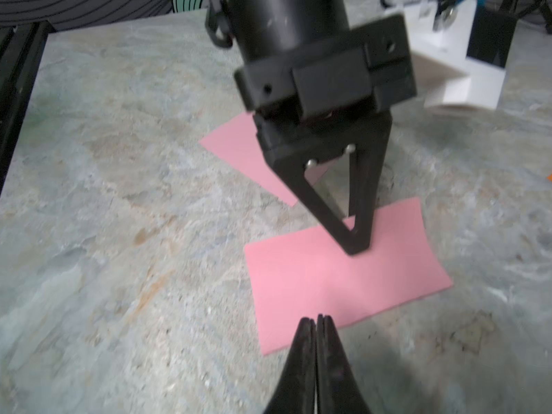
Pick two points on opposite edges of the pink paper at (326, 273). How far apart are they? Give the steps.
Physical span ~ 12.0 cm
Opposite edges: (254, 300), (426, 238)
Span in pixels = sqrt((426 - 254)**2 + (300 - 238)**2) = 183 px
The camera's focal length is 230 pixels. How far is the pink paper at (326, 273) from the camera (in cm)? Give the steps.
Depth = focal length * physical span / span in pixels = 230 * 12.0 / 183 = 15.1 cm
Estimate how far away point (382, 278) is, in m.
0.146
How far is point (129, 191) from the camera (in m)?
0.197
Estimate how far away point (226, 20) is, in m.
0.109
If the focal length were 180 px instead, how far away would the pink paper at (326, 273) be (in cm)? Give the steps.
Depth = focal length * physical span / span in pixels = 180 * 12.0 / 183 = 11.8 cm
